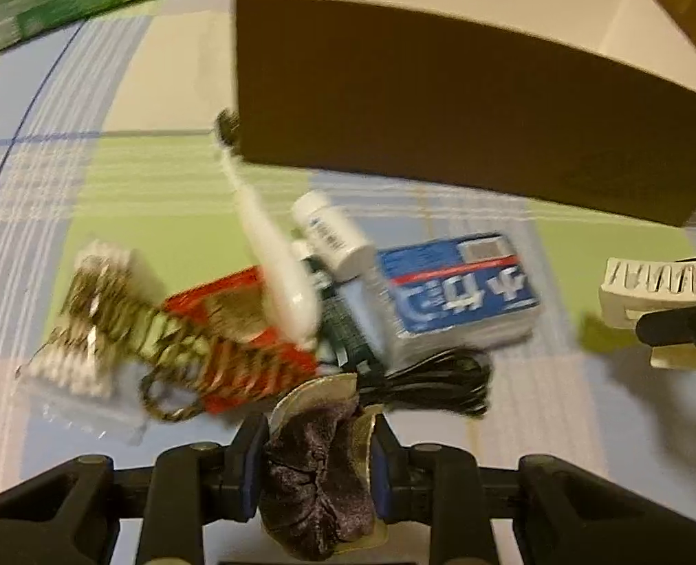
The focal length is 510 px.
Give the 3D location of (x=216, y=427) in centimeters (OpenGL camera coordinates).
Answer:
(-5.9, -6.6, -22.1)

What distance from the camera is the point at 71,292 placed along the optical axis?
21.6cm

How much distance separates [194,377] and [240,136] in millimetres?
159

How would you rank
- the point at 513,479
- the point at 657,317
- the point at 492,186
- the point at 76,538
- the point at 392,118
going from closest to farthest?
the point at 76,538, the point at 513,479, the point at 657,317, the point at 392,118, the point at 492,186

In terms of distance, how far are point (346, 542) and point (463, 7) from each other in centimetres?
47.8

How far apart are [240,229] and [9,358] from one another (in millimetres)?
148

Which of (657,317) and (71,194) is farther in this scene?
(71,194)

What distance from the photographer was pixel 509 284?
0.802 ft

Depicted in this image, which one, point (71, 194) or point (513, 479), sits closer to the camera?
point (513, 479)

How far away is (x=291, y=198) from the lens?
0.304 m

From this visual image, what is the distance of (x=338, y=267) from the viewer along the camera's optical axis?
0.257 meters

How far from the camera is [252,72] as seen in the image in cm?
25.8

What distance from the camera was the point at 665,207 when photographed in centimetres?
32.5

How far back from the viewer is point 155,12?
41.0 centimetres

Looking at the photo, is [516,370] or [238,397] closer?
[238,397]

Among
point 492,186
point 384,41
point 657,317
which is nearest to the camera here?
point 657,317

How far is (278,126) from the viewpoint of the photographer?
0.952 feet

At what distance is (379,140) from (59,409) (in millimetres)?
230

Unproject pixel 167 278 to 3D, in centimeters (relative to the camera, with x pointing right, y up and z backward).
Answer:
(-9.6, 0.2, -26.2)

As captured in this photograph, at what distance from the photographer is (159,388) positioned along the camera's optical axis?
227mm

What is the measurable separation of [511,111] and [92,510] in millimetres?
277

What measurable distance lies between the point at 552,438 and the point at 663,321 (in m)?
0.081

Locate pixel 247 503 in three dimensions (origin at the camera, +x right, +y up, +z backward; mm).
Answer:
(-20, -45, -97)
